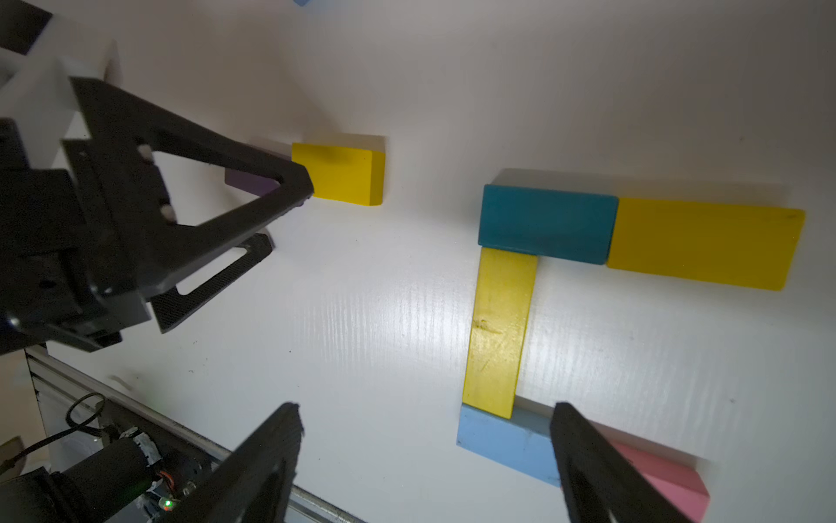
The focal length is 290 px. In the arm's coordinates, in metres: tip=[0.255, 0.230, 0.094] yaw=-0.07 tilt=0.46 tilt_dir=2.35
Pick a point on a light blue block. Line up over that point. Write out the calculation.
Light blue block: pixel (515, 442)
Spot straight below the gripper: (470, 330)
Offset right in the image ≈ 0.027 m
Offset up in the image ≈ -0.057 m
Image right, in the arm's axes = (cos(yaw), sin(yaw)) = (cos(-0.07), sin(-0.07)) = (0.998, -0.070)
Image up, in the arm's axes = (-sin(yaw), cos(yaw)) = (0.070, 0.998)
Move = offset right × image right + offset up × image up = 0.027 × (0.998, -0.070) + (-0.057) × (0.070, 0.998) = (0.023, -0.059) m
Target = tip + move = (0.255, 0.230) + (0.023, -0.059) = (0.278, 0.171) m
Length of the move = √(0.023² + (-0.059)²) = 0.063 m
Lined up before moving (within 0.02 m)? 0.063 ≥ 0.02, so no
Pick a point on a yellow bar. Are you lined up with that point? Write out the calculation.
Yellow bar: pixel (346, 171)
Spot straight below the gripper: (470, 330)
Offset right in the image ≈ -0.076 m
Offset up in the image ≈ 0.084 m
Image right, in the arm's axes = (cos(yaw), sin(yaw)) = (cos(-0.07), sin(-0.07)) = (0.998, -0.070)
Image up, in the arm's axes = (-sin(yaw), cos(yaw)) = (0.070, 0.998)
Move = offset right × image right + offset up × image up = -0.076 × (0.998, -0.070) + 0.084 × (0.070, 0.998) = (-0.070, 0.089) m
Target = tip + move = (0.255, 0.230) + (-0.070, 0.089) = (0.185, 0.319) m
Length of the move = √((-0.070)² + 0.089²) = 0.113 m
Lined up (within 0.02 m)? 0.113 ≥ 0.02, so no
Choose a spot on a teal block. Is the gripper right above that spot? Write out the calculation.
Teal block: pixel (558, 224)
Spot straight below the gripper: (470, 330)
Offset right in the image ≈ 0.041 m
Offset up in the image ≈ 0.057 m
Image right, in the arm's axes = (cos(yaw), sin(yaw)) = (cos(-0.07), sin(-0.07)) = (0.998, -0.070)
Image up, in the arm's axes = (-sin(yaw), cos(yaw)) = (0.070, 0.998)
Move = offset right × image right + offset up × image up = 0.041 × (0.998, -0.070) + 0.057 × (0.070, 0.998) = (0.045, 0.054) m
Target = tip + move = (0.255, 0.230) + (0.045, 0.054) = (0.300, 0.284) m
Length of the move = √(0.045² + 0.054²) = 0.070 m
Lined up (within 0.02 m)? 0.070 ≥ 0.02, so no
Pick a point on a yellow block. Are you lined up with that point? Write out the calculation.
Yellow block: pixel (506, 269)
Spot straight below the gripper: (470, 330)
Offset right in the image ≈ 0.018 m
Offset up in the image ≈ 0.034 m
Image right, in the arm's axes = (cos(yaw), sin(yaw)) = (cos(-0.07), sin(-0.07)) = (0.998, -0.070)
Image up, in the arm's axes = (-sin(yaw), cos(yaw)) = (0.070, 0.998)
Move = offset right × image right + offset up × image up = 0.018 × (0.998, -0.070) + 0.034 × (0.070, 0.998) = (0.020, 0.033) m
Target = tip + move = (0.255, 0.230) + (0.020, 0.033) = (0.275, 0.263) m
Length of the move = √(0.020² + 0.033²) = 0.039 m
Lined up (within 0.02 m)? 0.039 ≥ 0.02, so no
